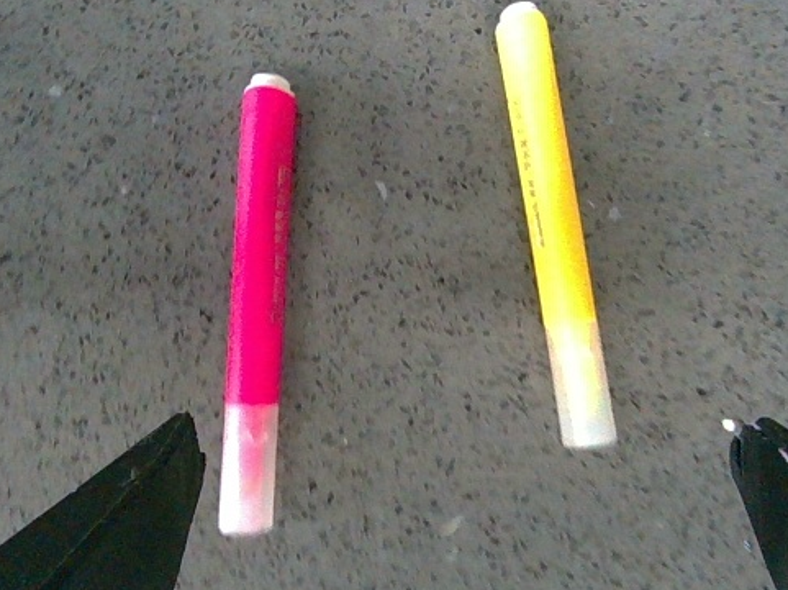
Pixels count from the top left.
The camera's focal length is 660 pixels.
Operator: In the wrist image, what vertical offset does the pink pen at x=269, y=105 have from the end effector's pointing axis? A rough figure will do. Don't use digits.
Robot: up by two centimetres
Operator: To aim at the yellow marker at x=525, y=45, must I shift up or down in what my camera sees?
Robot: up
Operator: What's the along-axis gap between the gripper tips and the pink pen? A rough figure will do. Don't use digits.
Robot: eleven centimetres
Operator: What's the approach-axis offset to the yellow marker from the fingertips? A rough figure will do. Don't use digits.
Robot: twelve centimetres
